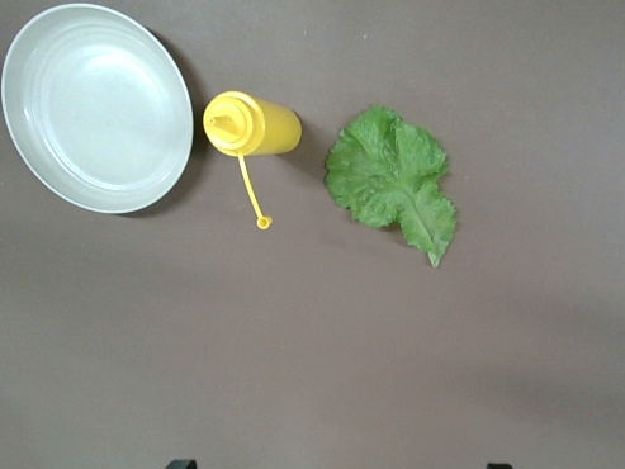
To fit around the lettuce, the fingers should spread 14.2 cm.
